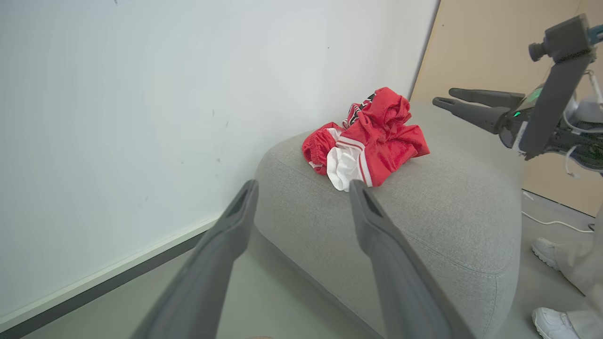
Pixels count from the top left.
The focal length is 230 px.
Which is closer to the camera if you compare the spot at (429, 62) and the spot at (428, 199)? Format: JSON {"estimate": "spot at (428, 199)"}
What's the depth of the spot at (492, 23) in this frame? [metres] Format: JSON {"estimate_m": 0.991}
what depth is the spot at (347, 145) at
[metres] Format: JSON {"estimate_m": 0.439}
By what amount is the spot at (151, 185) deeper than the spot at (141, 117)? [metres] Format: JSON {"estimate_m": 0.075}
